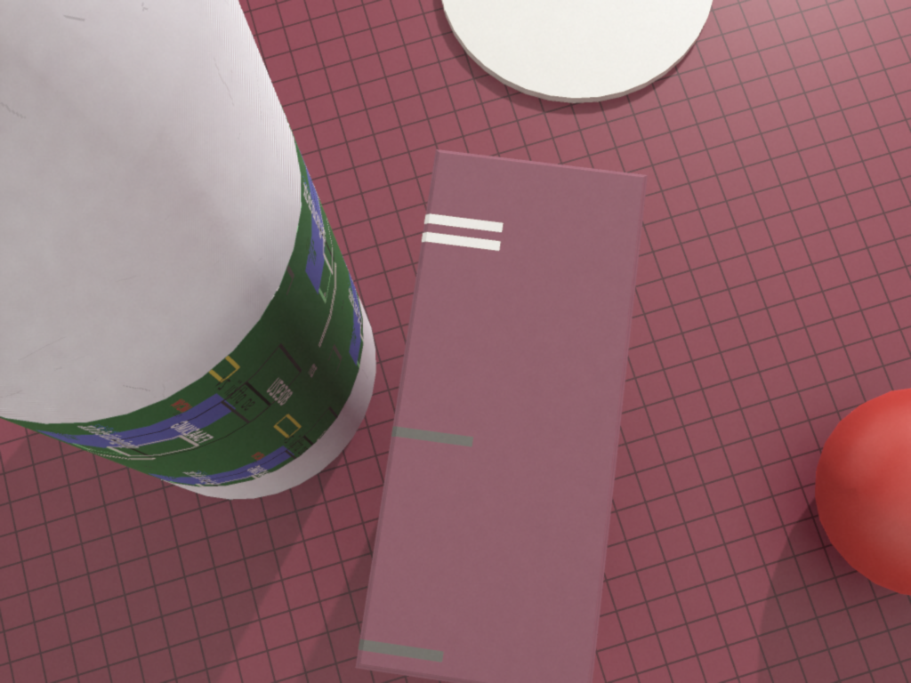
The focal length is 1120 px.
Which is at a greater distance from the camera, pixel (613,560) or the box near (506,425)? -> pixel (613,560)
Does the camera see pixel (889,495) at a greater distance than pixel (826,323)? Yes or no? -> No
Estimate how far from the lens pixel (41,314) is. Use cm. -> 14.9
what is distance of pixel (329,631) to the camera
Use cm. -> 34.9
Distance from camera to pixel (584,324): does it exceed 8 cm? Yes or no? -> Yes
